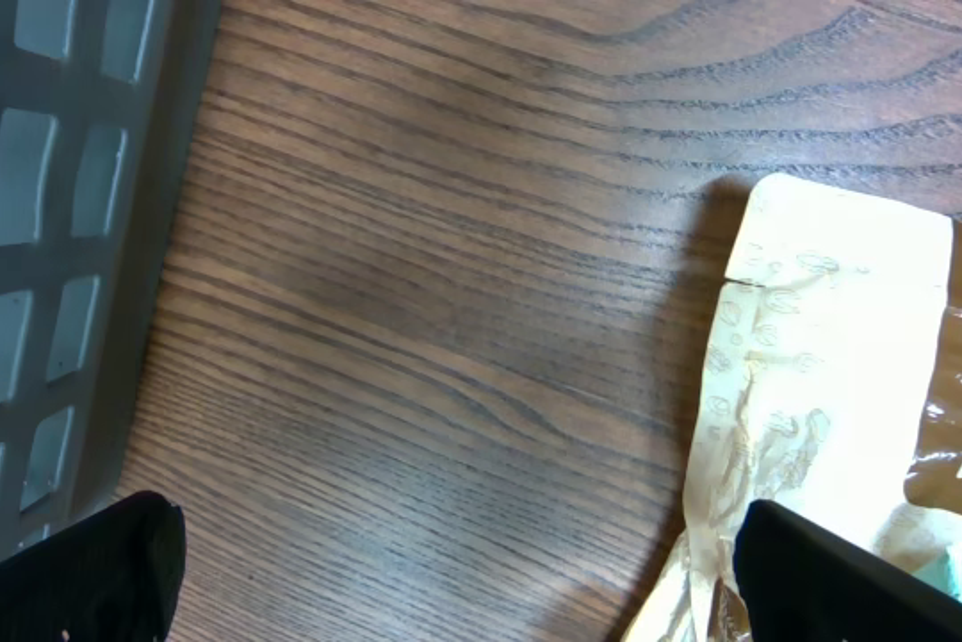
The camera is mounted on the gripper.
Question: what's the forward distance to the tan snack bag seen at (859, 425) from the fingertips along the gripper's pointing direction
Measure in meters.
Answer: Approximately 0.029 meters

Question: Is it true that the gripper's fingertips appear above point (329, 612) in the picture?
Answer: Yes

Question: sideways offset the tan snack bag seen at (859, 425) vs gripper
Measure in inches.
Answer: 3.5 inches right

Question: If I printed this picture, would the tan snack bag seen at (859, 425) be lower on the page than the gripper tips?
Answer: No

